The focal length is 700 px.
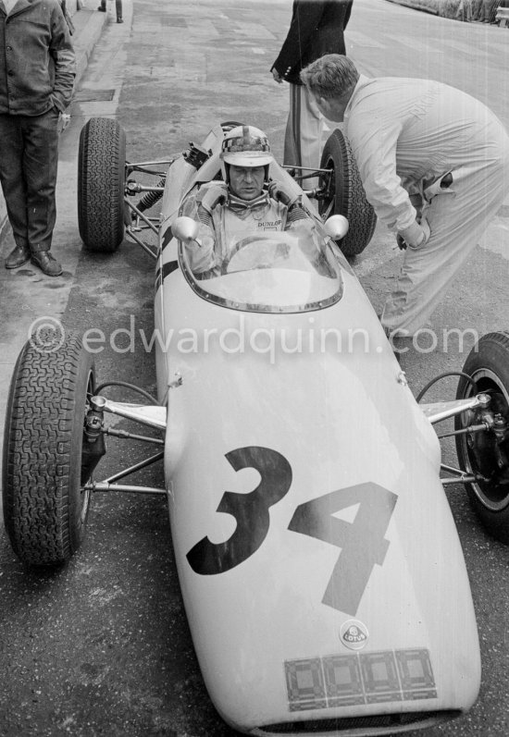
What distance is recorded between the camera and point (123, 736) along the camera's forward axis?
2.32 m

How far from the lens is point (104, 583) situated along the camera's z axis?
9.54 feet

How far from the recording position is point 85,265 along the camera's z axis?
18.2ft

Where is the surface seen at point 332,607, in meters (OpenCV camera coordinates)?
(0.24, 0.72, 2.12)

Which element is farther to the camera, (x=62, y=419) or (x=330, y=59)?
(x=330, y=59)

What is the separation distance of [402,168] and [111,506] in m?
2.69

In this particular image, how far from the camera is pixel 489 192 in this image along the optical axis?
4.29 meters

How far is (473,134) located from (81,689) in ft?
11.7

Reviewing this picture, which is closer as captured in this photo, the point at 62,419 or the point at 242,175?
the point at 62,419

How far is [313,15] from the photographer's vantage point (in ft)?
20.0

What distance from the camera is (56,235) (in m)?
5.96

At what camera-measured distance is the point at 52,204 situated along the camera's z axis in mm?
5168

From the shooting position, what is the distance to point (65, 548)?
2.72m

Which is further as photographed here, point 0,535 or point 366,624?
point 0,535

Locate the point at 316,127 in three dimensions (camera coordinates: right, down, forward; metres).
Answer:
(0.58, -2.24, 6.52)

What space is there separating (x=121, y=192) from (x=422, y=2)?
2544 cm

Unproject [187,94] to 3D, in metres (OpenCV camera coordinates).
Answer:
(-0.99, -4.05, 10.40)

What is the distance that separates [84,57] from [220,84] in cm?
249

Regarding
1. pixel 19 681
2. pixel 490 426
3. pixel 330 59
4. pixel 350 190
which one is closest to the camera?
pixel 19 681

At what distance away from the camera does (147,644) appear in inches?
104

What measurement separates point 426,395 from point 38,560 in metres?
2.57

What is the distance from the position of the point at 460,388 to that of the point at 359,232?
2.31 metres

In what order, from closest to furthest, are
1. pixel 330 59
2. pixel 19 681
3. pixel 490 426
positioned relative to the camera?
pixel 19 681 → pixel 490 426 → pixel 330 59
